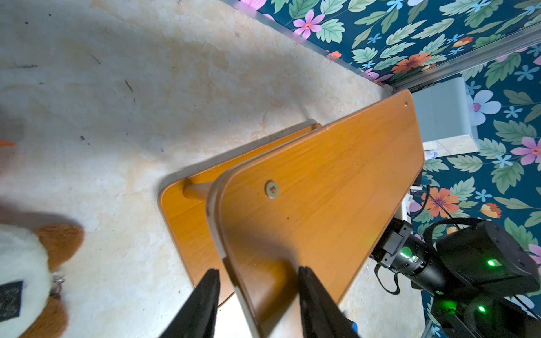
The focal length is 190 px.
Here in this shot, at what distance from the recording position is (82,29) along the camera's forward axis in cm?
16.8

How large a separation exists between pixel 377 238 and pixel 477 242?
0.530 feet

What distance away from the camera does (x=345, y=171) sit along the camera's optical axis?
0.130 m

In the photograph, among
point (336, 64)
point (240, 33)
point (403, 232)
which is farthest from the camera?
point (336, 64)

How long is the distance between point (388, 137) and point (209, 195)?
0.185m

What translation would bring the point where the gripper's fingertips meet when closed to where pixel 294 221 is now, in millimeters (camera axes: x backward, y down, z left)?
(-2, -26, -17)

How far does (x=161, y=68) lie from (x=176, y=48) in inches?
1.24

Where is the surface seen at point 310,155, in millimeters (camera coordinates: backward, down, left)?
(-109, -8, -28)

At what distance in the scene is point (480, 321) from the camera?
0.706 feet

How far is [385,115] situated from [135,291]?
0.280m

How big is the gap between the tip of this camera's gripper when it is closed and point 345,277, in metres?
0.060

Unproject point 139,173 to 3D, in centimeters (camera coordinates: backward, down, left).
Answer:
(-18.3, 0.3, 11.8)

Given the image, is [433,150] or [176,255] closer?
[176,255]

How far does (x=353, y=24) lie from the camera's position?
1.249 ft

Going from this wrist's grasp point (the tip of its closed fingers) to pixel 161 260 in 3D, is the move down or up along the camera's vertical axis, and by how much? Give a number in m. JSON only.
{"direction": "down", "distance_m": 0.033}

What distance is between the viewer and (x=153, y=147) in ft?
0.630

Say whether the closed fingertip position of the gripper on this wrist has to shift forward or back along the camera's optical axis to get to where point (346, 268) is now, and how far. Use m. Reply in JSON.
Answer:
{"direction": "forward", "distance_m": 0.026}

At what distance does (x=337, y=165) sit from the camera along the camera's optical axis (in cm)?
12.6

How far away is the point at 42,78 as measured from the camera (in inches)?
5.91

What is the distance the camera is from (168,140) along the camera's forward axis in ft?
0.660

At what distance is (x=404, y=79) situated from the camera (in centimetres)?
62.8

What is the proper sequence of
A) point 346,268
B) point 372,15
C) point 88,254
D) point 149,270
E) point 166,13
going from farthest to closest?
1. point 372,15
2. point 166,13
3. point 149,270
4. point 88,254
5. point 346,268

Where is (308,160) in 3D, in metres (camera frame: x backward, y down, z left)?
(-0.108, -0.005, -0.027)

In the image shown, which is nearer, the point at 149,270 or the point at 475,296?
the point at 149,270

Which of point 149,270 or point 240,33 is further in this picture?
point 240,33

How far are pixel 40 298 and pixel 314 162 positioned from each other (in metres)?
0.195

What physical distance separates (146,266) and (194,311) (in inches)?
6.03
